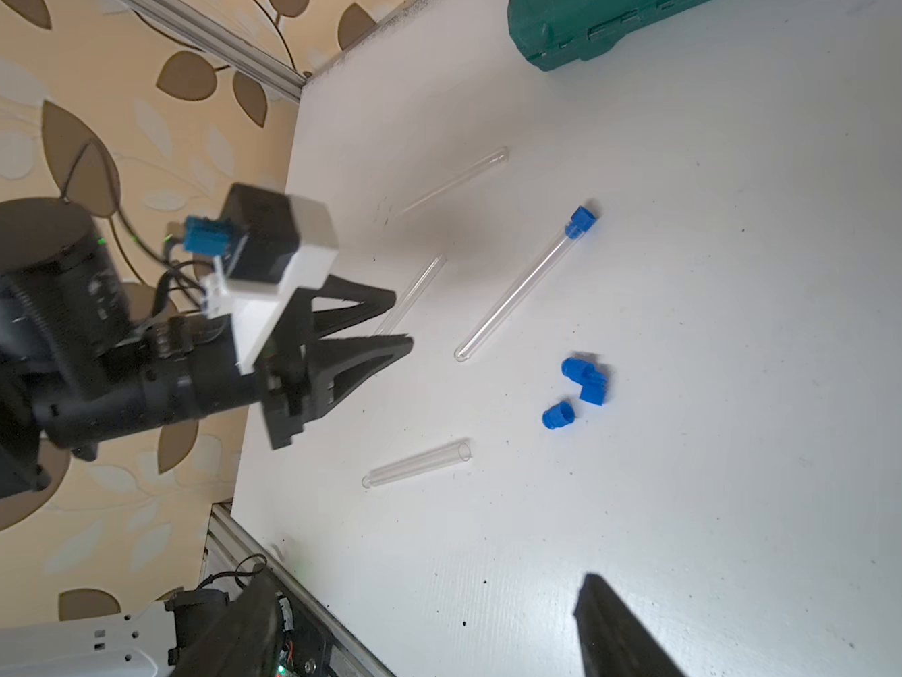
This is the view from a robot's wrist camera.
Prompt: Give the lateral move that would center the gripper on the blue stopper at (581, 219). I need it in centimetres.
Response: right 12.2

Prompt: Give the lateral move that would center the gripper on the bare tube at (496, 157). I need it in centimetres.
Response: right 7.3

Prompt: How far forward along the gripper's pointing direction does the blue stopper at (581, 219) sit relative to the gripper's fingertips, in centimetres? Just the number.
Response: 28.1

Prompt: How far must I push the gripper forward so the fingertips line up with the bare tube at (496, 157), in centimetres? Just the number.
Response: 39.2

Prompt: Where is the bare tube at (496, 157) vertically relative to where my hand is pointing, in the wrist camera image, in centimetres?
Response: up 4.6

